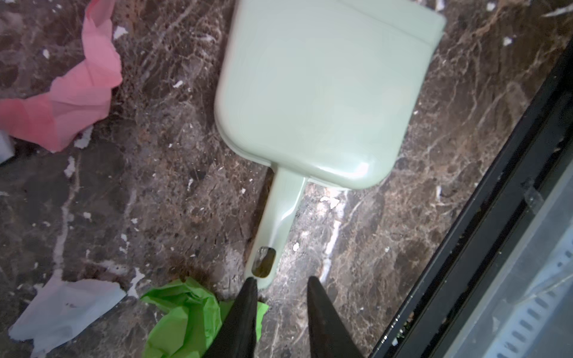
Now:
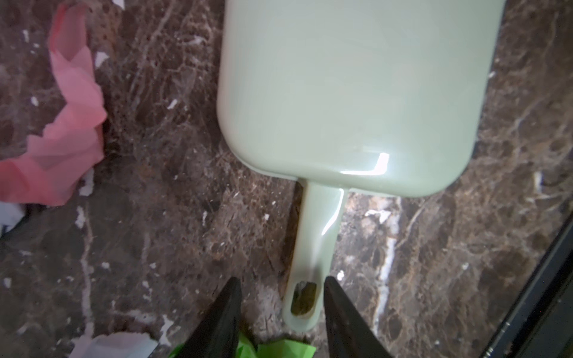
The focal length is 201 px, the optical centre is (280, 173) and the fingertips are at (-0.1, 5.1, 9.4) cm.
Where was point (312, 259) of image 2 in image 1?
[273, 230]
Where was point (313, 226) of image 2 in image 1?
[278, 204]
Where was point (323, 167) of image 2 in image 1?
[291, 155]
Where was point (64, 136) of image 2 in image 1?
[84, 90]
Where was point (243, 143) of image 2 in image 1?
[233, 127]
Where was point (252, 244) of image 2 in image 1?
[227, 212]
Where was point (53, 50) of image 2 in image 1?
[88, 17]
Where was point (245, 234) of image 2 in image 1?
[223, 203]
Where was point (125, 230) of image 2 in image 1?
[114, 185]
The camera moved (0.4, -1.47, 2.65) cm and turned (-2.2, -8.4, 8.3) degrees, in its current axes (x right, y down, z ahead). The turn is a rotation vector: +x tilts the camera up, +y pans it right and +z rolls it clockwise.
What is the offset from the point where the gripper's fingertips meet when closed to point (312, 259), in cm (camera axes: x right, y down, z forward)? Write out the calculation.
In image 1: (273, 230)
Lens distortion: small
Corrected for the turn = (273, 230) rotated by (2.2, 8.4, -8.3) degrees = (310, 220)
Disparity in y = 220 - 259 = -39 px
Pixels from centre = 220 - 173 = 47 px
Depth = (focal length * move down - pixels from centre * move ahead) / disparity = (201 * (-1.47) - 47 * 2.65) / (-39) = (-295.47 - 124.55) / (-39) = -420.02 / (-39) = 10.8 cm
Right of the camera: about 1.7 cm
Down from the camera: about 4.3 cm
From the fingertips = (right, down, depth) - fingertips = (1.7, 4.3, 10.8) - (-0.1, 5.1, 9.4) = (1.8, -0.8, 1.4) cm
Would the fingertips close on that exact spot? no
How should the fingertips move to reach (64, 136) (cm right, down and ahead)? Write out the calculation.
In image 1: (84, 90)
Lens distortion: small
Corrected for the turn = (84, 90) rotated by (2.2, 8.4, -8.3) degrees = (124, 116)
Disparity in x = 124 - 64 = 60 px
Pixels from centre = 124 - 280 = -156 px
Depth = (focal length * move right - pixels from centre * move ahead) / disparity = (201 * 0.4 - (-156) * 2.65) / 60 = (80.4 - (-413.4)) / 60 = 493.8 / 60 = 8.2 cm
Right of the camera = (x - centre x) * depth / focal length = (64 - 280) * 8.2 / 201 = -8.8 cm
Down from the camera = (y - centre y) * depth / focal length = (136 - 173) * 8.2 / 201 = -1.5 cm
From the fingertips = (right, down, depth) - fingertips = (-8.8, -1.5, 8.2) - (-0.1, 5.1, 9.4) = (-8.7, -6.6, -1.2) cm
Would the fingertips close on that exact spot? no
